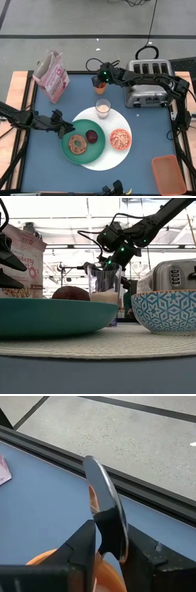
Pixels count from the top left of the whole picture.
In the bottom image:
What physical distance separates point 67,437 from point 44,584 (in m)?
1.498

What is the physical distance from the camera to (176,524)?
20.8cm

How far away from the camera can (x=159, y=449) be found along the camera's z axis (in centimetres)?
124.0

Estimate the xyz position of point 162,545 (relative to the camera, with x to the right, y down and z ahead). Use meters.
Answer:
(0.025, 0.020, 0.073)

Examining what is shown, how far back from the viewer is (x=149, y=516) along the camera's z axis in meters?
0.217

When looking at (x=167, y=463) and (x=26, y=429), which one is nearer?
(x=167, y=463)

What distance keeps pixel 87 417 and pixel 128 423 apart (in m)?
0.357

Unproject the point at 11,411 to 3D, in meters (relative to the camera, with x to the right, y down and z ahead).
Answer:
(-0.880, -0.837, 1.811)

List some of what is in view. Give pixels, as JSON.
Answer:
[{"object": "spoon", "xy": [106, 514]}]

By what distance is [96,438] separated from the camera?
1385 millimetres

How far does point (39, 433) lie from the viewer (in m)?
1.526

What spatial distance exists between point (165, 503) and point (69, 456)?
0.143 m

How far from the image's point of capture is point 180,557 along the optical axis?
0.063 meters

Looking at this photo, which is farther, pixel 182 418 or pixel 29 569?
pixel 182 418

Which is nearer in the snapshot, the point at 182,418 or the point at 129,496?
the point at 129,496

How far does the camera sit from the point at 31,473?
0.275 metres

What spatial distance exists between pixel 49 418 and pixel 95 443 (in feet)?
1.828

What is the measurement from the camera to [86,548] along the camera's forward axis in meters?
0.069
